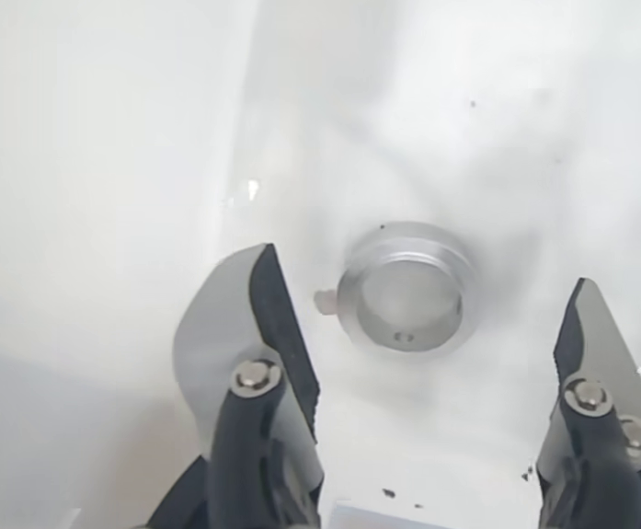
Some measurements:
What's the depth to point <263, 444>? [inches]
3.2in
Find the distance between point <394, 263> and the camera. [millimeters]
153mm
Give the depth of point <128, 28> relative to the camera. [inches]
5.5in
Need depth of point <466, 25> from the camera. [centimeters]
12.1cm
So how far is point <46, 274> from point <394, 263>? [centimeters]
13.5cm
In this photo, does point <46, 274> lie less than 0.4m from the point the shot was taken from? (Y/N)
Y
